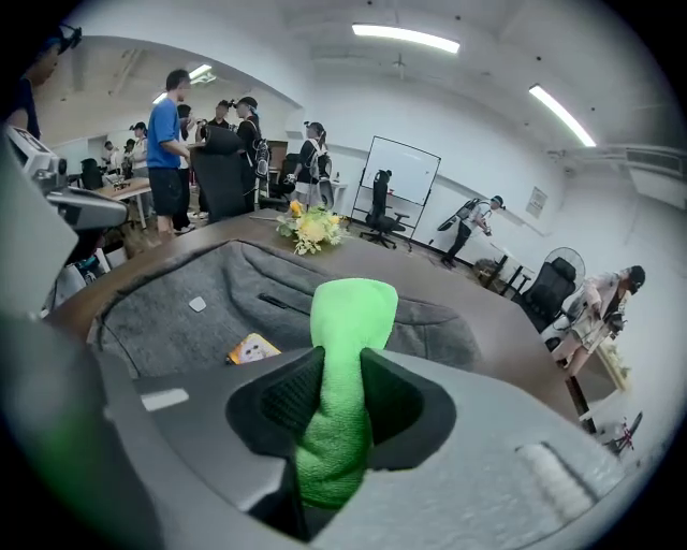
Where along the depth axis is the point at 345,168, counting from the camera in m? Looks like 2.93m.
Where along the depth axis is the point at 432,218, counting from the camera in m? Looks like 2.89m.
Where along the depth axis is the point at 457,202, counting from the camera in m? Looks like 2.59m.
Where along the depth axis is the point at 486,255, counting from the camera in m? Looks like 2.83m.
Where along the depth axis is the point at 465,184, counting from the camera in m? Looks like 2.37m.
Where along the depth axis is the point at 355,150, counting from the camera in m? Looks like 2.71m.
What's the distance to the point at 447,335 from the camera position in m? Somewhere near 0.15m.
